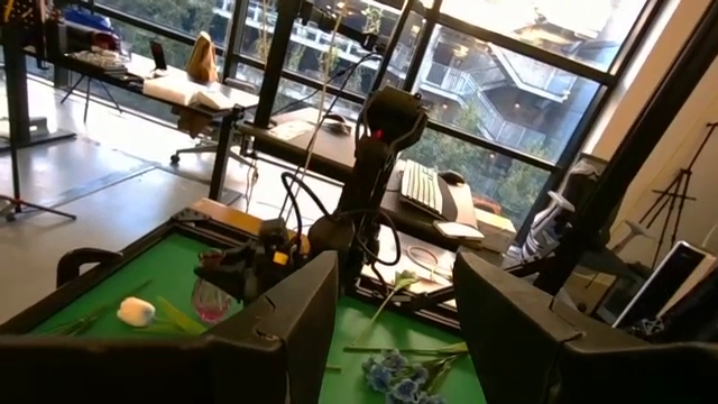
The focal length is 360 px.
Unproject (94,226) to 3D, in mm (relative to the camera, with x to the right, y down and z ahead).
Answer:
(-1480, 113, 1989)

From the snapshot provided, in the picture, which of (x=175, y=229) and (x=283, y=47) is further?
(x=283, y=47)

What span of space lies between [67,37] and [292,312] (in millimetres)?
2611

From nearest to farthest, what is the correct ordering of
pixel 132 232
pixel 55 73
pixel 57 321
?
pixel 57 321 → pixel 132 232 → pixel 55 73

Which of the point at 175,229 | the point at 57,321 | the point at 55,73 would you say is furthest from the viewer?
the point at 55,73

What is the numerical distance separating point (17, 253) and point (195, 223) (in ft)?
4.997

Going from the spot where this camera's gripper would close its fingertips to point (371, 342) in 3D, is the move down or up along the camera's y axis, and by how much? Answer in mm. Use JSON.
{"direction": "down", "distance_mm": 227}

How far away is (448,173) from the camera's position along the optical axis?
1.546 m

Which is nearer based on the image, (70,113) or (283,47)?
(283,47)

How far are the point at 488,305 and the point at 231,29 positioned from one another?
12.014 ft

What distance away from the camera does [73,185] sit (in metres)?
2.250

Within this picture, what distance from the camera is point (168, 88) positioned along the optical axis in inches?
74.15

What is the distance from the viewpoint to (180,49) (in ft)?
10.777

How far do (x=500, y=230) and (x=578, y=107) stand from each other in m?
1.275

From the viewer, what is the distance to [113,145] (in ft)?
9.507

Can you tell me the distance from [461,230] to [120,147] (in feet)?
9.630

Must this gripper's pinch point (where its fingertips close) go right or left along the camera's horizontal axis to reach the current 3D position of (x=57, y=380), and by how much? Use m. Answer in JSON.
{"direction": "left", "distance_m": 0.040}

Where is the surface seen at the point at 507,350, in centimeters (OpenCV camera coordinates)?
(2.9, 2.9, 7.1)

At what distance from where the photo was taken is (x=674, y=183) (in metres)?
2.916

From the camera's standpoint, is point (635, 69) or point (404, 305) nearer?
point (404, 305)

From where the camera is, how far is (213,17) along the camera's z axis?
10.370 ft

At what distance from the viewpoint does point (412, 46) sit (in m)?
3.099

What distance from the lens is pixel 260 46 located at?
10.646 feet

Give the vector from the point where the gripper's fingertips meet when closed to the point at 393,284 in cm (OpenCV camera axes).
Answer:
(5.7, 15.4, 68.9)

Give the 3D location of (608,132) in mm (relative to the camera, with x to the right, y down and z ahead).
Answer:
(1971, -582, 2886)

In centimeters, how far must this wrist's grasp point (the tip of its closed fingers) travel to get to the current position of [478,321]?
3.2

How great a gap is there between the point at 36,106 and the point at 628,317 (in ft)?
15.048
